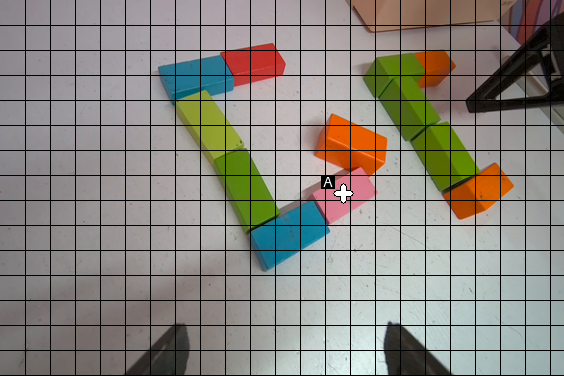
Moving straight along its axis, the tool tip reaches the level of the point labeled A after 13.5 centimeters.
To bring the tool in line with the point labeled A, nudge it right.
